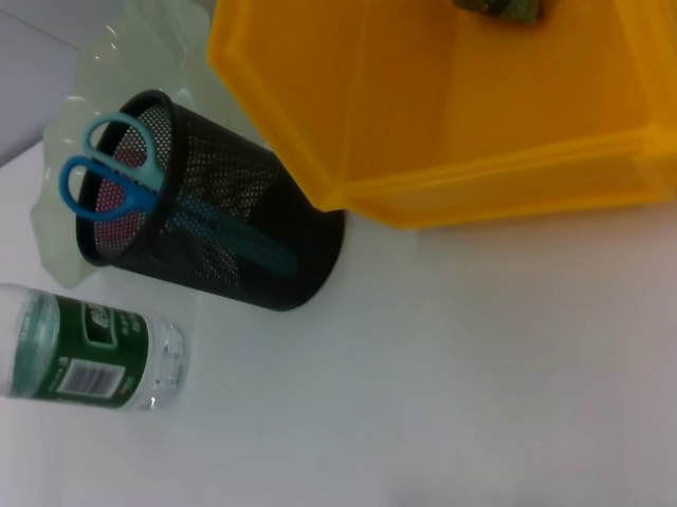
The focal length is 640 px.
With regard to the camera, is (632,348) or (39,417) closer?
(632,348)

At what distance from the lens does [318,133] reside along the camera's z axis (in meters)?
0.242

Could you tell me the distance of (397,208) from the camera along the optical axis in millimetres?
248

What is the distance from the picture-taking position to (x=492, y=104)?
280 millimetres

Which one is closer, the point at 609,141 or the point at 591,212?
the point at 609,141

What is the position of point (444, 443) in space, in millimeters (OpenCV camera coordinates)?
(39, 75, 254)

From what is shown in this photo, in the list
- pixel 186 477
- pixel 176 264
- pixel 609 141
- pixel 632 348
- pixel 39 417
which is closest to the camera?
pixel 609 141

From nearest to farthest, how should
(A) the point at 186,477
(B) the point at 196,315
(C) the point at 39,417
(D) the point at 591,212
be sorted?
(D) the point at 591,212 < (A) the point at 186,477 < (B) the point at 196,315 < (C) the point at 39,417

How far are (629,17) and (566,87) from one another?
0.365 ft

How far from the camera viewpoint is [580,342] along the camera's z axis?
0.228m

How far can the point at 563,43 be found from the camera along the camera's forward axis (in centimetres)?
26.3

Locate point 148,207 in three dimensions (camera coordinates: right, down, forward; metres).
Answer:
(-0.096, -0.023, 0.314)

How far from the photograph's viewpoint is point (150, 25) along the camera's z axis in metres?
0.464

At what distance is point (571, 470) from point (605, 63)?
151 mm

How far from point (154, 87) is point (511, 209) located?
0.368 m

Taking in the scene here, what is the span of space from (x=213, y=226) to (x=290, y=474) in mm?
126

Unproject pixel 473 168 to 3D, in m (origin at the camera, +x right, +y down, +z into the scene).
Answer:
(0.041, -0.028, 0.206)

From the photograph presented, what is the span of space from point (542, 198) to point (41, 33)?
469mm

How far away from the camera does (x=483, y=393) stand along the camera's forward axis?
0.248 metres

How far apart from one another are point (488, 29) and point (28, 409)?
0.482 metres

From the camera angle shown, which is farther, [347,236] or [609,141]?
[347,236]

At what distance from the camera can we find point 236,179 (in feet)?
0.932

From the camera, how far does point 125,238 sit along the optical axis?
317 mm
